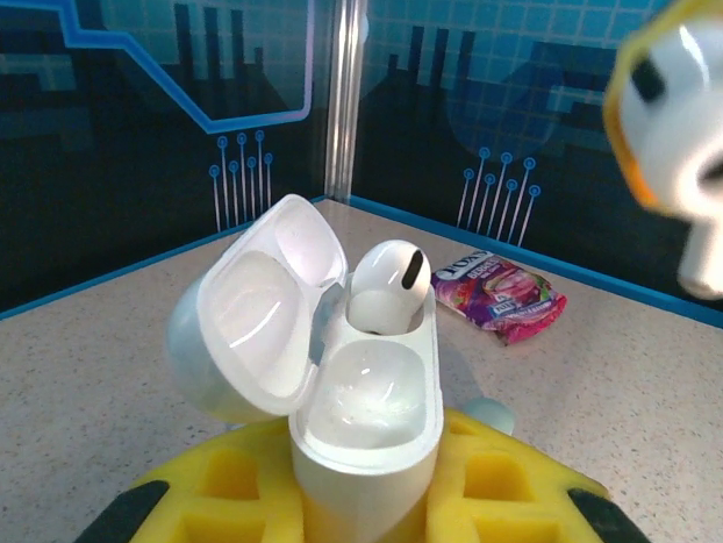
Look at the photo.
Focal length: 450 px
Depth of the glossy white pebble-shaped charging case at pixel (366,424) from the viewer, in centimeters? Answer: The glossy white pebble-shaped charging case at pixel (366,424) sits about 6.2 cm away.
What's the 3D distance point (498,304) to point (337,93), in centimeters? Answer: Looks like 50.4 cm.
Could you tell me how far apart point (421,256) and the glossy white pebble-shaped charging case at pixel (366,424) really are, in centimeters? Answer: Around 4.0 cm.
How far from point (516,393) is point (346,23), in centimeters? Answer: Just about 64.6 cm.
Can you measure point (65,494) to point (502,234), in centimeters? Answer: I'd say 66.5 cm.
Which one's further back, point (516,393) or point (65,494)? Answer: The more distant is point (516,393).
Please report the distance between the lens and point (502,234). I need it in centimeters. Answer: Its depth is about 75.6 cm.
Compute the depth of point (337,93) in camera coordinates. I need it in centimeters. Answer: It's roughly 80.5 cm from the lens.
